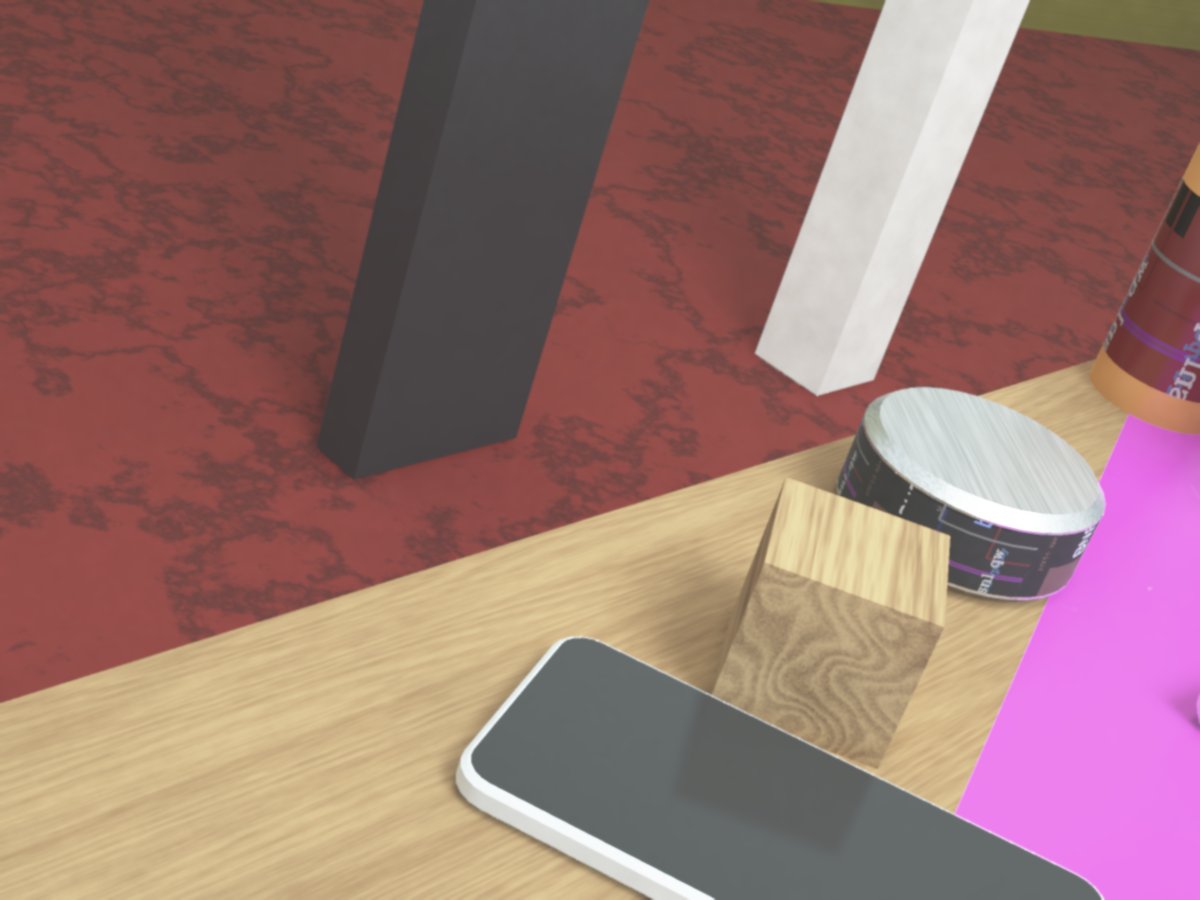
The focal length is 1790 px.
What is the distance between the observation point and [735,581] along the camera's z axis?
548mm

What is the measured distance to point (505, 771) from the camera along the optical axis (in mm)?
429

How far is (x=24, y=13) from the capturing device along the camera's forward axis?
2692 mm

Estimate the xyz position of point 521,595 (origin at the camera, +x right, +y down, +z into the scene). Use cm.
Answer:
(-2.2, 4.1, 50.9)

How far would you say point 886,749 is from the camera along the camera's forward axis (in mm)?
483

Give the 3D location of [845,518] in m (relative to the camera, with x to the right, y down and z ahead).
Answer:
(0.068, 0.019, 0.497)

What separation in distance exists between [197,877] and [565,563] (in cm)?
17.4

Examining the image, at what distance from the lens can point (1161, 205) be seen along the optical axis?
139.07 inches

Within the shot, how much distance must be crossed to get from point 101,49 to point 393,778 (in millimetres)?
2429

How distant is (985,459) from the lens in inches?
23.15

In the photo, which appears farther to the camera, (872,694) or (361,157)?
(361,157)

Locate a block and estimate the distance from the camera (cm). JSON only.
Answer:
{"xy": [835, 622], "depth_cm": 46.8}

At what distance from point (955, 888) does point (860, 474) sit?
18.0 centimetres

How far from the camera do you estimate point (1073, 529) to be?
1.873ft

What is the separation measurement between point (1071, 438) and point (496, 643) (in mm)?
316

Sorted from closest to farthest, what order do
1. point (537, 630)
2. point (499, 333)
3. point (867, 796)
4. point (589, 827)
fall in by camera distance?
point (589, 827) < point (867, 796) < point (537, 630) < point (499, 333)

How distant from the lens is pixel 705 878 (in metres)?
0.416
